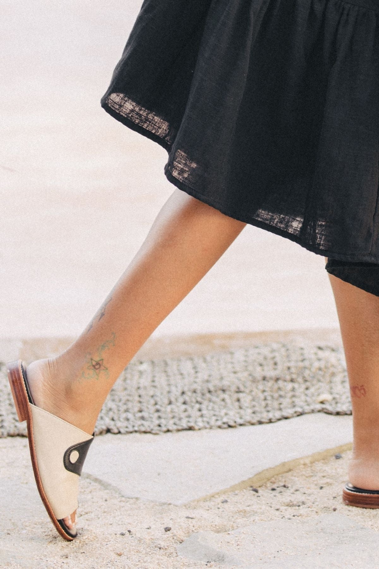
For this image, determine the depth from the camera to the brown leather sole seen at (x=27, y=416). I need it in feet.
Approx. 4.0 feet.
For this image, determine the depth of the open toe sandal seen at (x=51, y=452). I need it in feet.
Approx. 3.9 feet.
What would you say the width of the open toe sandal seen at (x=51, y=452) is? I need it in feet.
Approx. 0.3 feet.
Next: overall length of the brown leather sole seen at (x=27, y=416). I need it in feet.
Approx. 0.8 feet.
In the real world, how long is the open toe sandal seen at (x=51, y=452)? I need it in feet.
Approx. 0.8 feet.
